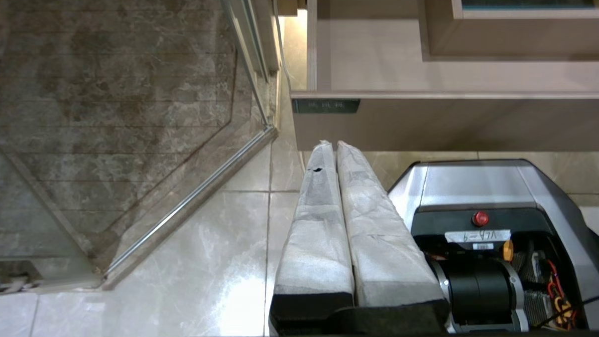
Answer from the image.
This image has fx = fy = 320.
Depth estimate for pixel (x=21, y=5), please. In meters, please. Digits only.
0.882
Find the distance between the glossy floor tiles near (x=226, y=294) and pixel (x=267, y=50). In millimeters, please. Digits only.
556
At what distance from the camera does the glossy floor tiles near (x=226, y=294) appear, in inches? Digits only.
28.3
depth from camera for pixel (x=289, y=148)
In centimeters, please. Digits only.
80.8
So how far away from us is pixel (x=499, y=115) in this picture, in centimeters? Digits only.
46.9
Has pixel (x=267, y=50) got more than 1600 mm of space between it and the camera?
no
